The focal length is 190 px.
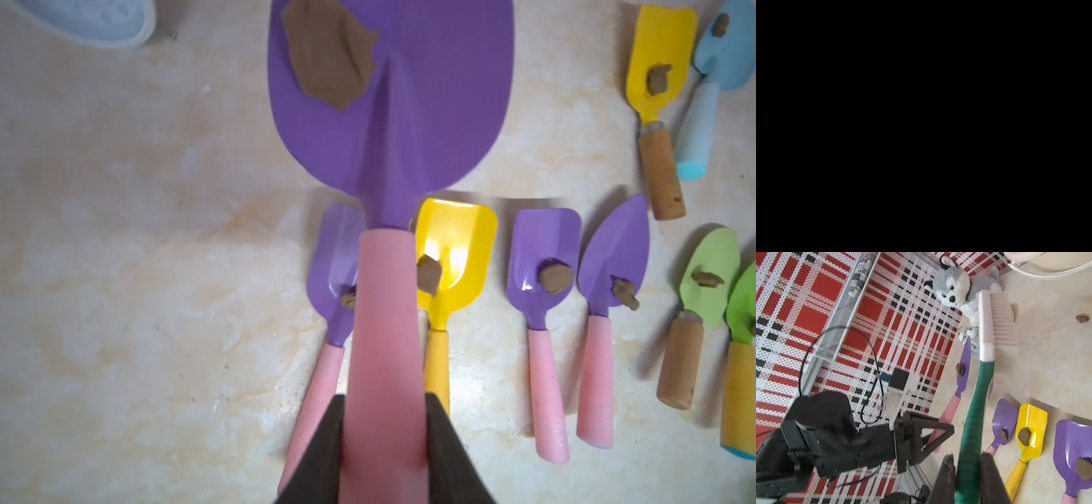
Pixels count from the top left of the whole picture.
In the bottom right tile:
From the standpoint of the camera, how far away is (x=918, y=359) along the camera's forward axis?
84.2 cm

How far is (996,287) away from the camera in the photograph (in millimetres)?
568

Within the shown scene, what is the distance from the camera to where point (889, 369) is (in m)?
0.807

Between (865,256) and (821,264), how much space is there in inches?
5.73

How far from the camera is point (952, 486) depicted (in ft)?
0.250

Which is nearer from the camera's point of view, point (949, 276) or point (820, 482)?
point (949, 276)

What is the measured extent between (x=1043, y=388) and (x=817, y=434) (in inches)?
15.16

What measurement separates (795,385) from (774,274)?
0.311 meters

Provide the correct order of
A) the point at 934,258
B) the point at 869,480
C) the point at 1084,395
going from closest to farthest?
1. the point at 1084,395
2. the point at 934,258
3. the point at 869,480

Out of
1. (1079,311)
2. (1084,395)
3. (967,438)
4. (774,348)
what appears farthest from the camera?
(774,348)

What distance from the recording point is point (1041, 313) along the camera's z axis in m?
0.415

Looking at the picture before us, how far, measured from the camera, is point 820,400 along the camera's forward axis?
0.983ft

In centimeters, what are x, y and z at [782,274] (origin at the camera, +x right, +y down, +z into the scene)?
(-41.2, -29.3, 66.3)

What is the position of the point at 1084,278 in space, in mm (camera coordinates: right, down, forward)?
(271, -157, 266)

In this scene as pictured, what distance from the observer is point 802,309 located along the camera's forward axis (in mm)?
692

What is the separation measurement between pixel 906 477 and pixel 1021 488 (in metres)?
0.542

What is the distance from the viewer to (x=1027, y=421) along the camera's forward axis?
36.4 centimetres

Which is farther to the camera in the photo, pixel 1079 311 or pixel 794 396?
pixel 794 396

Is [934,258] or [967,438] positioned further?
[934,258]

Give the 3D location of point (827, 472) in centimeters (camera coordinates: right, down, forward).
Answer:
(-13.0, 12.4, 32.4)

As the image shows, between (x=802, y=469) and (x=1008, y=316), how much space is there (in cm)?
33.1

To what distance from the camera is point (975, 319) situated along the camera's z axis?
1.964 feet

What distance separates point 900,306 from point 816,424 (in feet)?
1.980
